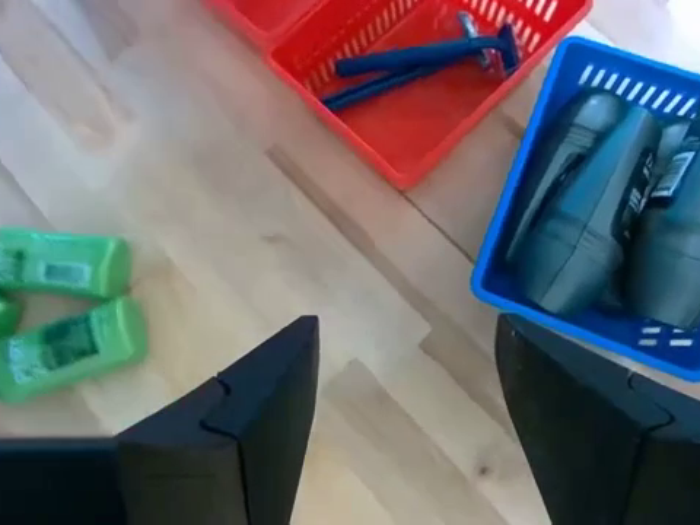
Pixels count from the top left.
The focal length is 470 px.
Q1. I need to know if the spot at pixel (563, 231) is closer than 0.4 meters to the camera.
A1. yes

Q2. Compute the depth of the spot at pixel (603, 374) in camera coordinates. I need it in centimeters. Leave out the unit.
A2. 7

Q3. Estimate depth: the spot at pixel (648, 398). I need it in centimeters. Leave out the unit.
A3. 6

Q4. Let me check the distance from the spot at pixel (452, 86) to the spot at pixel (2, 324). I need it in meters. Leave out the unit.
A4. 0.31

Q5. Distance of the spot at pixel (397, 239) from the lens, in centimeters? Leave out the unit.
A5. 29

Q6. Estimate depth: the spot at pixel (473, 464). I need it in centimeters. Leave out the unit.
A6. 26

